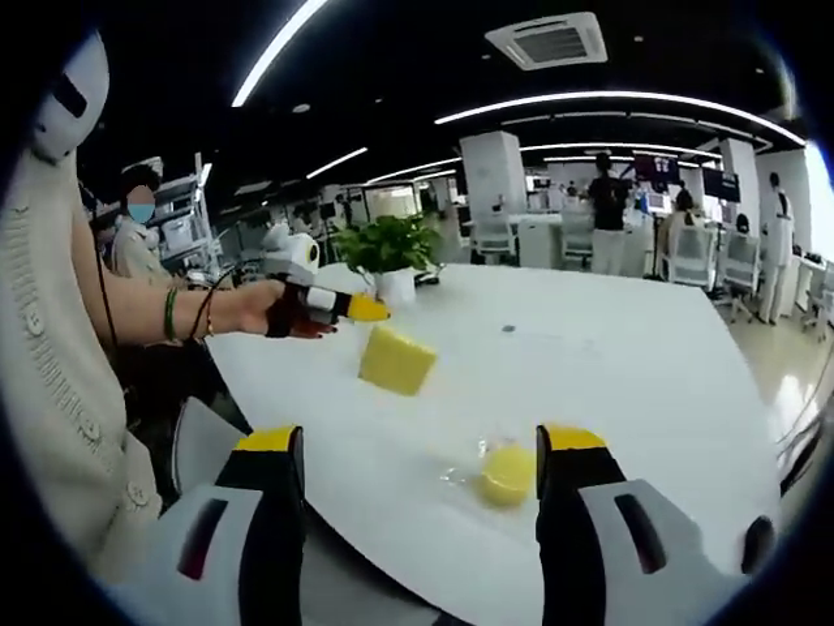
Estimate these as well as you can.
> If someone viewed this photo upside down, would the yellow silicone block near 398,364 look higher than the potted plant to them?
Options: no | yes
yes
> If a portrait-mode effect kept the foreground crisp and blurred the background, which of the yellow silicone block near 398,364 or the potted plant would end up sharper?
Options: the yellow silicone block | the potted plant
the yellow silicone block
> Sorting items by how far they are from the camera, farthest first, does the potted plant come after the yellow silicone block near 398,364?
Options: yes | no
no
